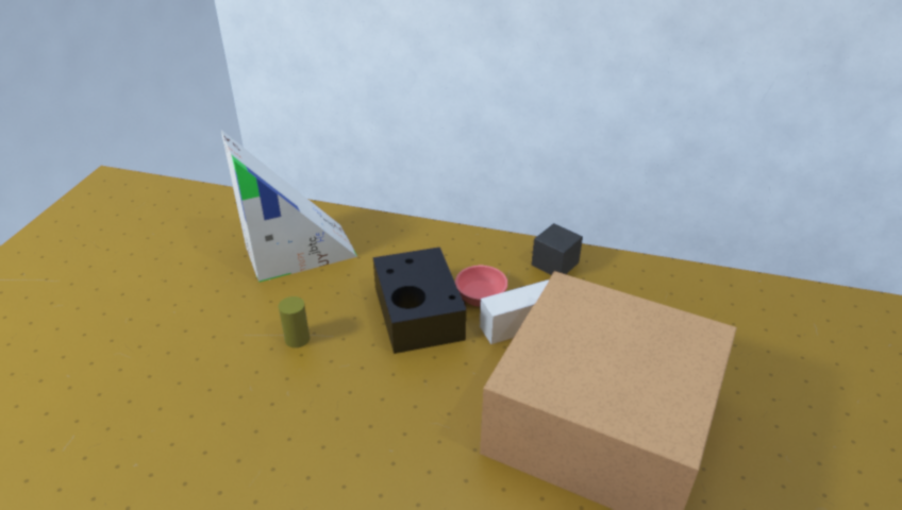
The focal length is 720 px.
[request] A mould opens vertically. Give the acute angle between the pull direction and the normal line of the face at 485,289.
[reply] 0 degrees
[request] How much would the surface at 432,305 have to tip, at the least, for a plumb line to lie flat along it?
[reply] 90 degrees
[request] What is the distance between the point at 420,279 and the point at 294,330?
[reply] 13 centimetres
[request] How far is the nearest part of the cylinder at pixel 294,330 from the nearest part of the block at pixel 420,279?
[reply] 7 centimetres
